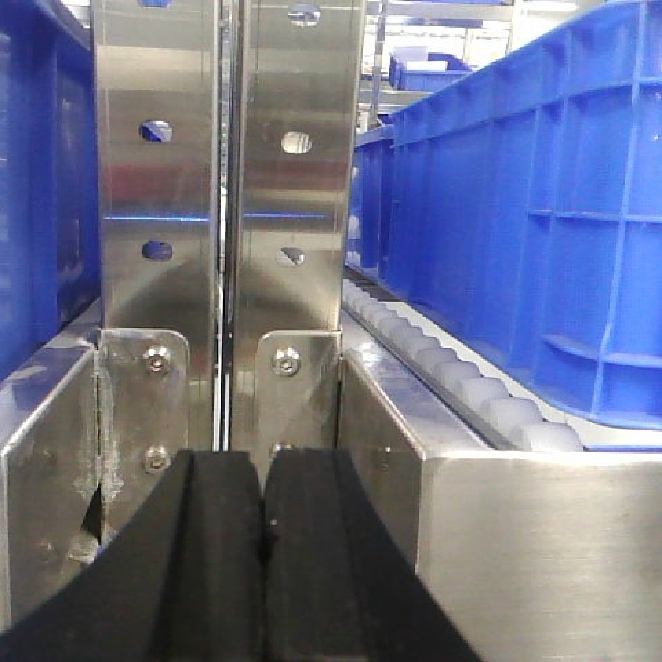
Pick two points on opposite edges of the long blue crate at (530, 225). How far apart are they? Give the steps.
Actual size ~ 16.5 cm
Edge pixels: (530, 43), (530, 386)
Size in the image = 386 - 43 = 343 px
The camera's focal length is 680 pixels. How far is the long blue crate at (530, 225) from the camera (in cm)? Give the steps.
Distance = focal length * actual size / size in the image = 680 * 16.5 / 343 = 32.7 cm
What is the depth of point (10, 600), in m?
0.19
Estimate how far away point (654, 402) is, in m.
0.27
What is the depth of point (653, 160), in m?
0.25
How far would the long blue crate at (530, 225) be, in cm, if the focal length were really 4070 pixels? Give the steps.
Distance = focal length * actual size / size in the image = 4070 * 16.5 / 343 = 195.8 cm
